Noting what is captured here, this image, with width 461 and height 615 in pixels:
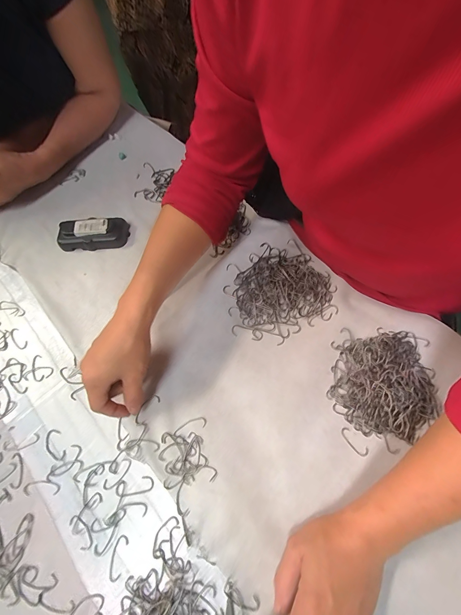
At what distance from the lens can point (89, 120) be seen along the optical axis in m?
0.524

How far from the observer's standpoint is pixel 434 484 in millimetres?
221

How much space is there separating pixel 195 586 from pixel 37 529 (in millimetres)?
176

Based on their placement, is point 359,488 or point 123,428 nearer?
point 359,488

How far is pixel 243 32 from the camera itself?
0.579 ft

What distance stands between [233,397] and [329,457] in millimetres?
124

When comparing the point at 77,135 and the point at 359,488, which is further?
the point at 77,135

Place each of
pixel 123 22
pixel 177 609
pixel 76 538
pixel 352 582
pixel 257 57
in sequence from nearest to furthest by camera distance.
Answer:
1. pixel 257 57
2. pixel 352 582
3. pixel 177 609
4. pixel 76 538
5. pixel 123 22

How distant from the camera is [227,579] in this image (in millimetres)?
271

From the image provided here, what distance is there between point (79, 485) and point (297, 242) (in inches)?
16.56

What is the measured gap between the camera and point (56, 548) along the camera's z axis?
0.944ft

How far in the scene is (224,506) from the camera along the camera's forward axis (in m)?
0.292

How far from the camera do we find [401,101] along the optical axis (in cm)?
14.5

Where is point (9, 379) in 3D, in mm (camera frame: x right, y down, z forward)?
(-287, 94, 360)

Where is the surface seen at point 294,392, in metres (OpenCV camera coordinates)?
(0.077, 0.103, 0.336)

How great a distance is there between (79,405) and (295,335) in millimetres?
287

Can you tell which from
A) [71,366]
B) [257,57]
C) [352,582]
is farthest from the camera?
[71,366]

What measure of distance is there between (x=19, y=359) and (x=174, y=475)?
0.841ft

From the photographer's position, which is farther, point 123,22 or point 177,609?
point 123,22

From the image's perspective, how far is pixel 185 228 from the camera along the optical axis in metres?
0.319

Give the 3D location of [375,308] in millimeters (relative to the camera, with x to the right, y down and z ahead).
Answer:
(197, 2, 376)

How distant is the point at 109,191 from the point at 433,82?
498 mm

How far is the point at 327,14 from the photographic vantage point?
14.4 centimetres
